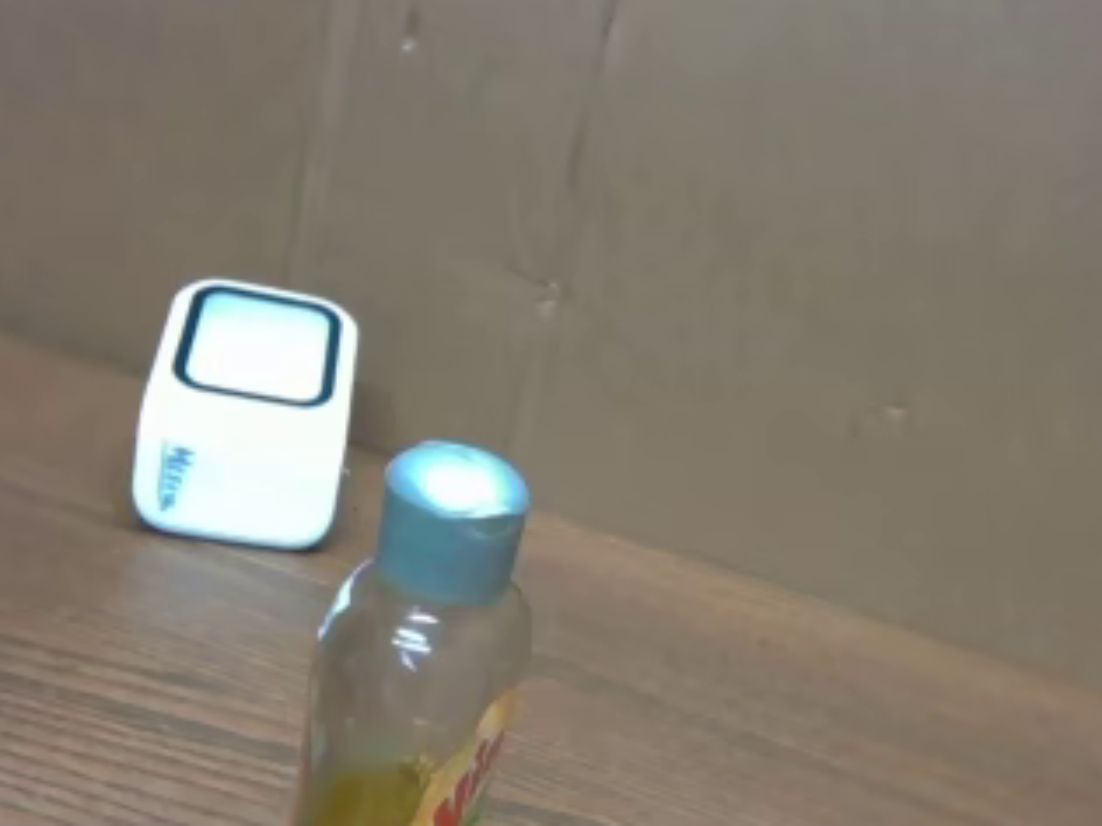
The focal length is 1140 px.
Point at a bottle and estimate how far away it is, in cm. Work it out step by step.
Position in the image: (425, 631)
Endpoints: (306, 745), (479, 788)
Apparent span = sqrt((479 - 306)**2 + (788 - 745)**2) = 178 px
Real span ~ 3.9 cm
Distance from the camera = focal length * real span / apparent span = 1140 * 3.9 / 178 = 25.0 cm
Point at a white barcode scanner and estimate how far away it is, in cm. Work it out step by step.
Position in the image: (246, 404)
Endpoints: (145, 399), (343, 427)
Apparent span = sqrt((343 - 145)**2 + (427 - 399)**2) = 200 px
Real span ~ 8.6 cm
Distance from the camera = focal length * real span / apparent span = 1140 * 8.6 / 200 = 49.0 cm
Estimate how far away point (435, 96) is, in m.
0.586
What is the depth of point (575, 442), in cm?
63.8
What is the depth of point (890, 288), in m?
0.571
